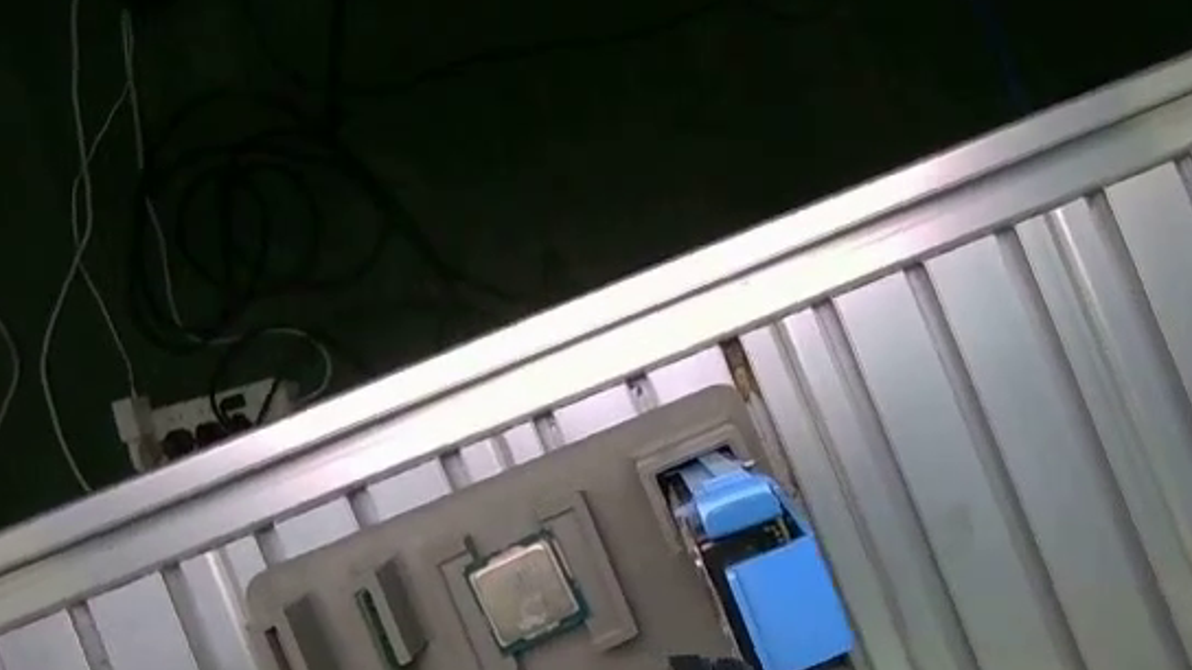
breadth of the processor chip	3 cm
